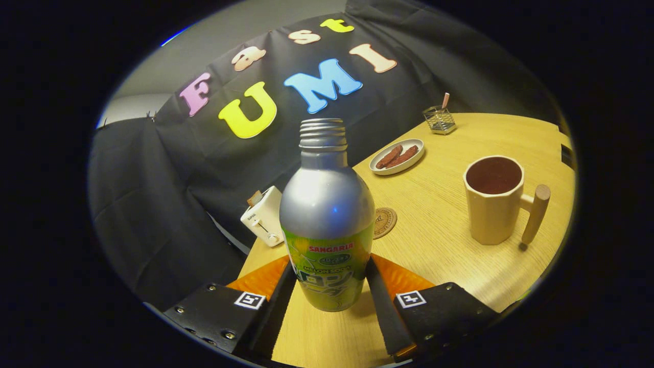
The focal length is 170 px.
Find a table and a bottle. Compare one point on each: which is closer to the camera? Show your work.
Table: pixel (449, 266), depth ≈ 15.8 cm
Bottle: pixel (327, 215), depth ≈ 8.3 cm
Depths: 8.3 < 15.8
Closer: bottle
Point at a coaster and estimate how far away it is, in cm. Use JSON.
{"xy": [384, 222], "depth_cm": 31.2}
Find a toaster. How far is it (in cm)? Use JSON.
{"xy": [264, 216], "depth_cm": 43.5}
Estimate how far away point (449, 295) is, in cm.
5.6
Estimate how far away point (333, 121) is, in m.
0.085
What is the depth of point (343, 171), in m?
0.092
